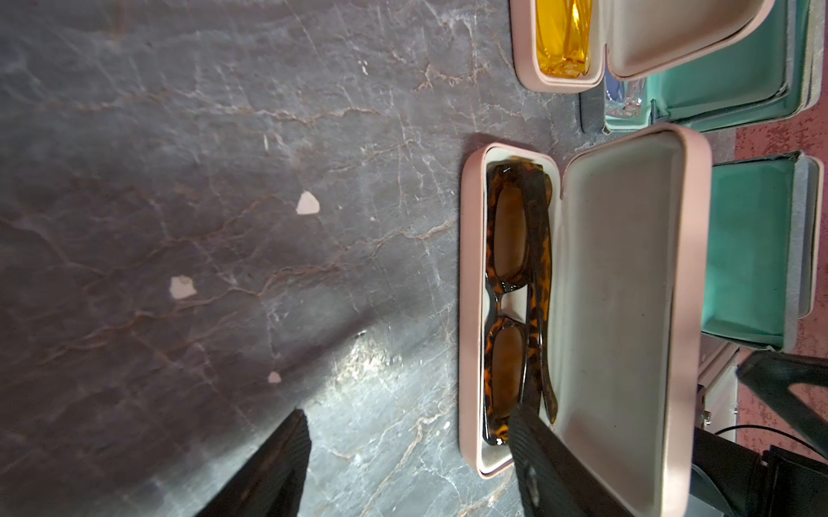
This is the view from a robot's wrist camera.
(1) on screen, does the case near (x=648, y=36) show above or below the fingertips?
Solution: Above
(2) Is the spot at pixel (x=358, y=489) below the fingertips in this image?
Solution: Yes
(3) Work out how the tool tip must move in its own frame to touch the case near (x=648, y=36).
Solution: Right: 0.139 m, up: 0.119 m, forward: 0.143 m
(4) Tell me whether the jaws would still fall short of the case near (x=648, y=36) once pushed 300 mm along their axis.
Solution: No
